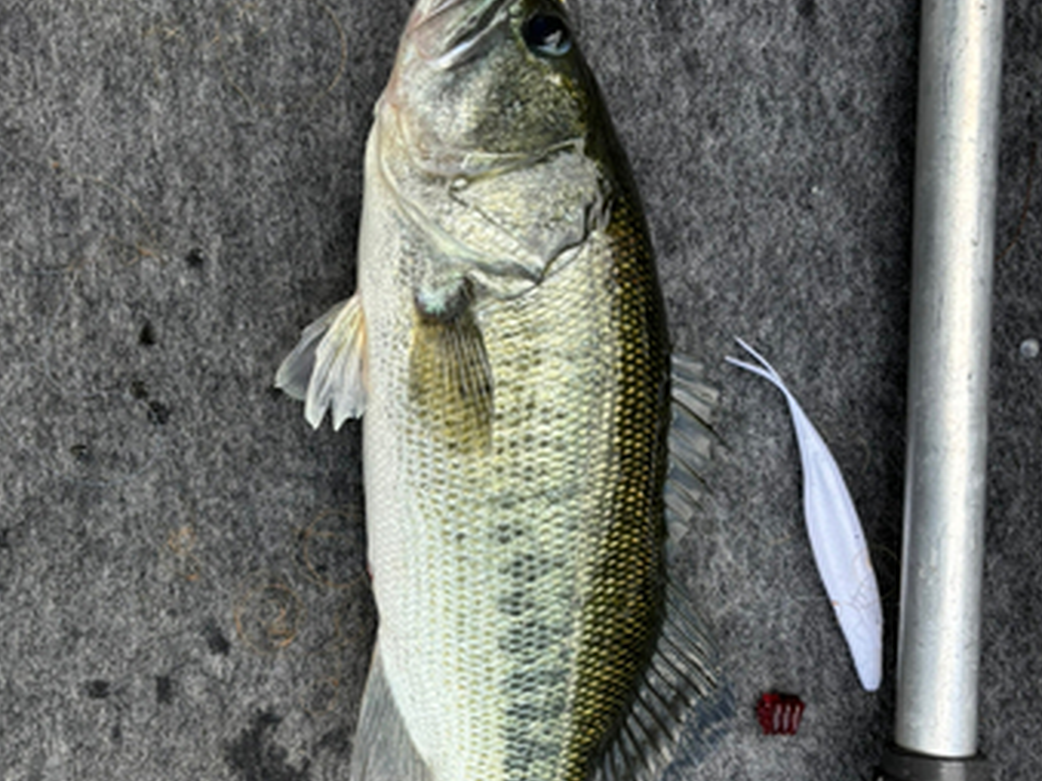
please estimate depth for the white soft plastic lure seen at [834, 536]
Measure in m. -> 0.509 m.
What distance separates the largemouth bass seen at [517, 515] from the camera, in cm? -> 42.4 cm.
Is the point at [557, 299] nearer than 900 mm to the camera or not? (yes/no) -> Yes.
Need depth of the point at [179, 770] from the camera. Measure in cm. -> 52.7 cm.
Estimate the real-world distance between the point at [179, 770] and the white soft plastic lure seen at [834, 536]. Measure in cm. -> 26.9 cm.
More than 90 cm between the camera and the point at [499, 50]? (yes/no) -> No.
